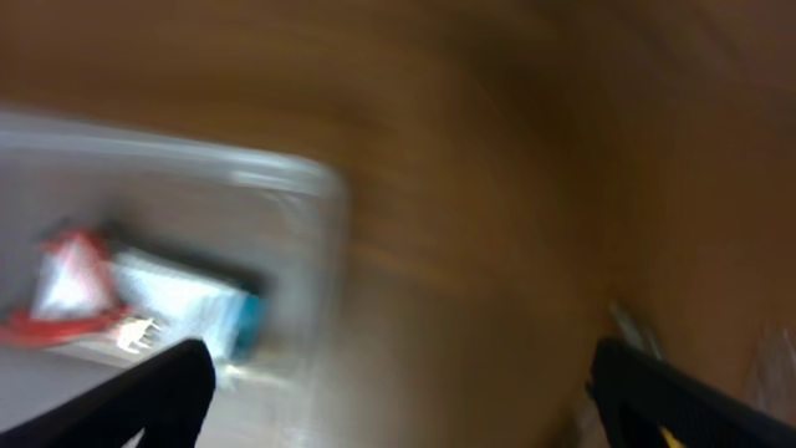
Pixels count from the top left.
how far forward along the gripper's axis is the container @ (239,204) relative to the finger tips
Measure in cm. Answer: That'd be 22.8 centimetres.
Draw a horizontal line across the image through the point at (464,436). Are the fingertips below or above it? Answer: The fingertips appear above the point at (464,436) in the image.
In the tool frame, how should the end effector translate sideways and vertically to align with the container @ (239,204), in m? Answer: You'd move 0.126 metres left and 0.051 metres down.
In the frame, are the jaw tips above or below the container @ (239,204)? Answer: The jaw tips appear below the container @ (239,204) in the frame.
